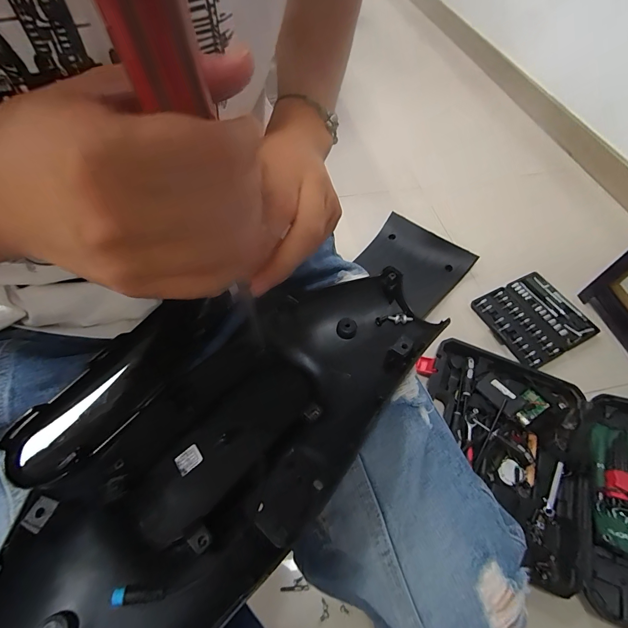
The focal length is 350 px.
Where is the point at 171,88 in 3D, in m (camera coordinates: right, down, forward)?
(-0.047, -0.075, 0.115)

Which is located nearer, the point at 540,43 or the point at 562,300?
the point at 562,300

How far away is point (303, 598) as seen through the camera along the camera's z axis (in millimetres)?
603

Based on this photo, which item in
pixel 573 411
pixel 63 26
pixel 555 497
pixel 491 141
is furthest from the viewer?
pixel 491 141

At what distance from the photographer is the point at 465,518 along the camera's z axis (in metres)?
0.235

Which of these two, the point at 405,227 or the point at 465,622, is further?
the point at 405,227

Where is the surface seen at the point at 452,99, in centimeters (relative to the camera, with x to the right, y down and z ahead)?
(77.2, -119.5, 192.7)

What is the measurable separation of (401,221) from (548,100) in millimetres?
1080

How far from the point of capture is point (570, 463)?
0.724 metres

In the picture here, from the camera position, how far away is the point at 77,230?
0.122m

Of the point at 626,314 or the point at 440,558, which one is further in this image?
the point at 626,314

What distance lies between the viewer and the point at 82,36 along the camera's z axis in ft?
0.504

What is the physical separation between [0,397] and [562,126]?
195.0 centimetres

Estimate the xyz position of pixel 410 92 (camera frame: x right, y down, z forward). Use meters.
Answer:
(0.575, -1.313, 2.057)

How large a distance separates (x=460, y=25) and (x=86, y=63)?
262.6 centimetres

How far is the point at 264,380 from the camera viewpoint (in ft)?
0.964

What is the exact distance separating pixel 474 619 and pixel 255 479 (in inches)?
6.33

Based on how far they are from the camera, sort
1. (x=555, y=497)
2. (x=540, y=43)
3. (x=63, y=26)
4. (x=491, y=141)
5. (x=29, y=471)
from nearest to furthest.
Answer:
1. (x=63, y=26)
2. (x=29, y=471)
3. (x=555, y=497)
4. (x=540, y=43)
5. (x=491, y=141)

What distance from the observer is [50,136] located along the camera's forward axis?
0.361 ft

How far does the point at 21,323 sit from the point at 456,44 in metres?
2.511

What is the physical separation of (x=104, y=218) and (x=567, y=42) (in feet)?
6.120

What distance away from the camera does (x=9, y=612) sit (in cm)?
18.7

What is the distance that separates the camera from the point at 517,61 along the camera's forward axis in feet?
5.143
